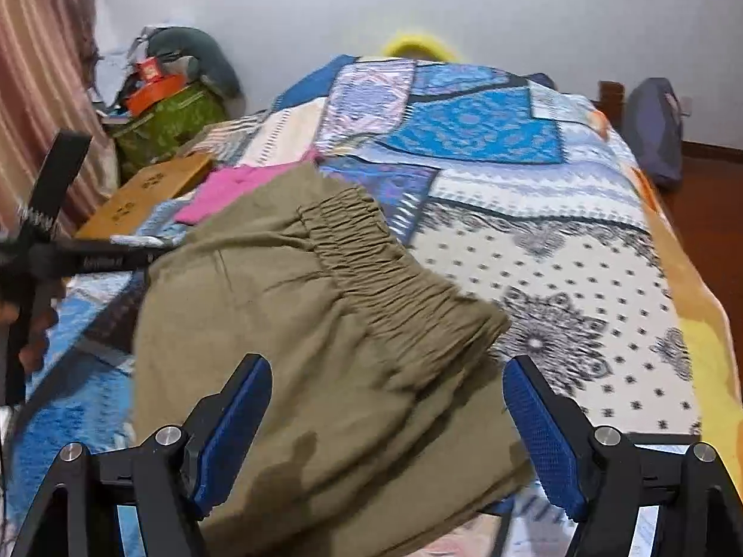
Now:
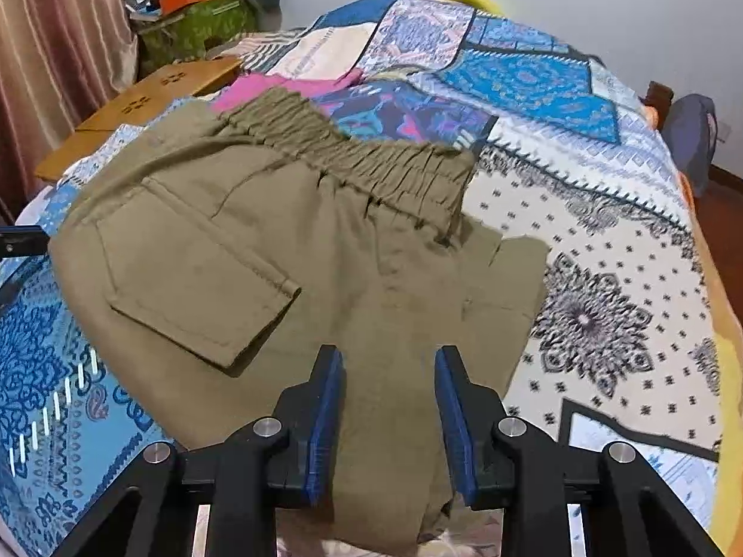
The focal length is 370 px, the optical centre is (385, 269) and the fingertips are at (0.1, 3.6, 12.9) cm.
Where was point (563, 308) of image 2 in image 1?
[514, 338]
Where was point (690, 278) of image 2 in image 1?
[647, 275]
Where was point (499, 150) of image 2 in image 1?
[442, 203]
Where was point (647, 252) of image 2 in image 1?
[598, 262]
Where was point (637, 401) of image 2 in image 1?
[597, 406]
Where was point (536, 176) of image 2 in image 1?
[481, 218]
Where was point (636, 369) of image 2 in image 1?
[594, 376]
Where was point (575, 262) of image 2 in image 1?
[523, 292]
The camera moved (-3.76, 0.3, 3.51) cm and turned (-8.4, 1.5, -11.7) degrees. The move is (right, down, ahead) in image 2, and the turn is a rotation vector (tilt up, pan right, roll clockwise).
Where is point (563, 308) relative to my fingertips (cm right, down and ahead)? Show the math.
Match in image 1: (514, 338)
Lens distortion: too large to triangulate
Depth ~ 21.0 cm
Right of the camera ~ 11.1 cm
Down from the camera ~ 2.4 cm
Offset = (right, down, depth) - fingertips = (11.1, 2.4, 21.0) - (0.1, 3.6, 12.9) = (11.0, -1.2, 8.1) cm
Between the fingers? no
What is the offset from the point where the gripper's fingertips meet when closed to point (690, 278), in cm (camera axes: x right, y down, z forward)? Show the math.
Match in image 1: (647, 275)
Lens distortion: too large to triangulate
Depth ~ 22.7 cm
Right of the camera ~ 25.0 cm
Down from the camera ~ 0.8 cm
Offset = (right, down, depth) - fingertips = (25.0, 0.8, 22.7) - (0.1, 3.6, 12.9) = (24.9, -2.8, 9.8) cm
Between the fingers? no
